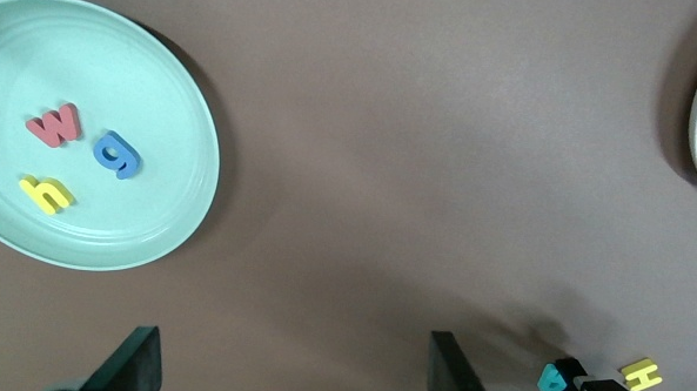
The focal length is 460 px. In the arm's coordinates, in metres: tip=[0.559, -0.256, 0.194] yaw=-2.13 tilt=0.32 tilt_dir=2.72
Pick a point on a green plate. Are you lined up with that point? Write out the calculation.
Green plate: at (15, 48)
Where the gripper would land: (298, 160)
Error right in the picture: about -0.183 m
Error up in the picture: about 0.089 m
Picture right, in the arm's axes = (cos(yaw), sin(yaw)) = (cos(-2.13), sin(-2.13)) = (-0.531, -0.848)
Picture up, in the arm's axes = (-sin(yaw), cos(yaw)) = (0.848, -0.531)
Move = error right * picture right + error up * picture up = -0.183 * (-0.531, -0.848) + 0.089 * (0.848, -0.531) = (0.173, 0.108) m
Target = tip + move = (0.559, -0.256) + (0.173, 0.108) = (0.732, -0.148) m
Length of the move = sqrt(0.173^2 + 0.108^2) = 0.204 m
Lined up (within 0.02 m)? 0.204 >= 0.02, so no
